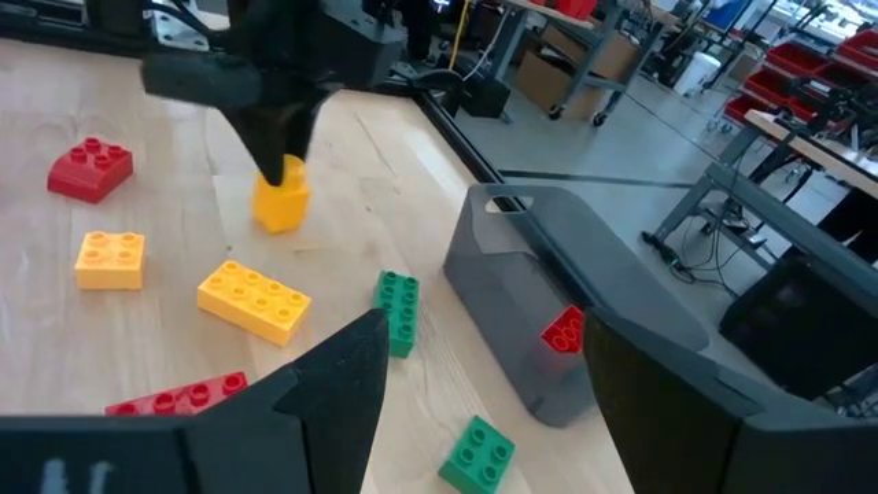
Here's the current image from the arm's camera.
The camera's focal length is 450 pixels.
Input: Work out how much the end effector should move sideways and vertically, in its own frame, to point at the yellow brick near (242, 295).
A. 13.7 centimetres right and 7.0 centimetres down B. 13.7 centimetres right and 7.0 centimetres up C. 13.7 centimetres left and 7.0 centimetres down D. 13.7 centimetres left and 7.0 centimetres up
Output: C. 13.7 centimetres left and 7.0 centimetres down
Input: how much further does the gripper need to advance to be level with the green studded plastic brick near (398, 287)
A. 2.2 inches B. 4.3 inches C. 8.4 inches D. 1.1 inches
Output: C. 8.4 inches
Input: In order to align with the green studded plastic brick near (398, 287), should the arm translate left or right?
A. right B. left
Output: B. left
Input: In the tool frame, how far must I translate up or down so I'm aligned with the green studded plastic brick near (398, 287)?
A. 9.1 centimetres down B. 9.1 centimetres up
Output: A. 9.1 centimetres down
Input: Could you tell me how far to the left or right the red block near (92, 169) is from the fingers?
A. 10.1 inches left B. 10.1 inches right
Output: A. 10.1 inches left
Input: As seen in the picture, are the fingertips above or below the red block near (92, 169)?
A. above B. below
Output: B. below
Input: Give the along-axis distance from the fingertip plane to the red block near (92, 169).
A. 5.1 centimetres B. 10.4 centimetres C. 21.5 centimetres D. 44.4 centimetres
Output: C. 21.5 centimetres
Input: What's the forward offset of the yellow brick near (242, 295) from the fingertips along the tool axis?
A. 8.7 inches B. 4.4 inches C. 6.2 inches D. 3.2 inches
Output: C. 6.2 inches
